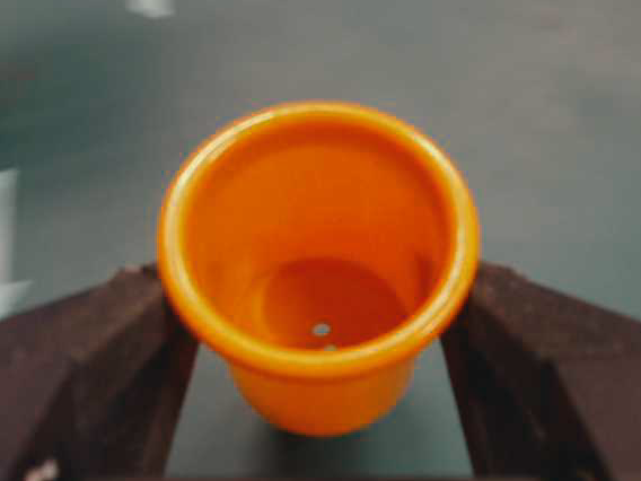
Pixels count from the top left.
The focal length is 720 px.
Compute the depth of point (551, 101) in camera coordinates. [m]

About 0.245m from the camera.

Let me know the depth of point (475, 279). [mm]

About 124mm.

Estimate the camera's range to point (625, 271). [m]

About 0.202m.

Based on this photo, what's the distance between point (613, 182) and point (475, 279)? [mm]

About 119mm, straight-line.

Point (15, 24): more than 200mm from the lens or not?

yes

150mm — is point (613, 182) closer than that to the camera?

no

